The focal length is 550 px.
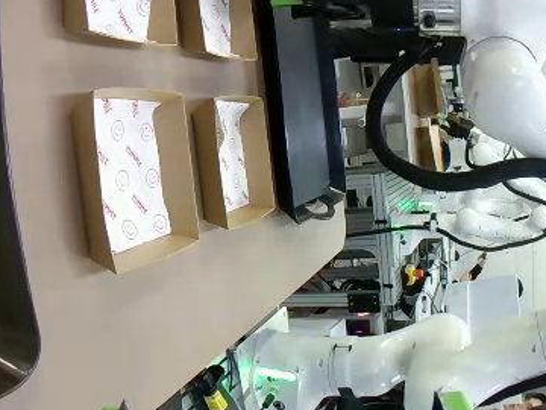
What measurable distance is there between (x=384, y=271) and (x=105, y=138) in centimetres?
220.7

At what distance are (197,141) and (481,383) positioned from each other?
590mm

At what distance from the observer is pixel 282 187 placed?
0.791 metres

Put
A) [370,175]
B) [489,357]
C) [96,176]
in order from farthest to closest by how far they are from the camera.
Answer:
[370,175]
[489,357]
[96,176]

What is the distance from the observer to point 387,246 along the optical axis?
2.441m

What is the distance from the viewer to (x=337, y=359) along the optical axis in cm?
97.5

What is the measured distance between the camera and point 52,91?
0.398 m

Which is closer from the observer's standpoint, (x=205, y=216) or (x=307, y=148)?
(x=205, y=216)

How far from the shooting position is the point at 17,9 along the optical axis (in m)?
0.362

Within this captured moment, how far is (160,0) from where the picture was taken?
52.9cm

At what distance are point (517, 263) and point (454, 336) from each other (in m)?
3.635

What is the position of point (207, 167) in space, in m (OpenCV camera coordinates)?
(-0.072, -0.040, 0.593)

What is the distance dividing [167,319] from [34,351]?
20.3cm

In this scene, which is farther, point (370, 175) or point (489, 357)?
point (370, 175)

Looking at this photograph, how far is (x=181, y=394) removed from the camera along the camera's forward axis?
2.557 ft

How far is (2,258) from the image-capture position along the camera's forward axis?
1.069 ft

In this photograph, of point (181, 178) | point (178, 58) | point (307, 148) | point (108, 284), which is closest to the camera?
point (108, 284)

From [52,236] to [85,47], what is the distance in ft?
0.532

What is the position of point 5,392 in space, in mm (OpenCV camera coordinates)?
(-169, 115, 303)

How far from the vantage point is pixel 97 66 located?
0.452 meters

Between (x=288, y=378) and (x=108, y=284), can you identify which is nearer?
(x=108, y=284)

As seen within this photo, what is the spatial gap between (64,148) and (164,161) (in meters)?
0.130

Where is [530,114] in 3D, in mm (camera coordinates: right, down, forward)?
(272, -99, 538)
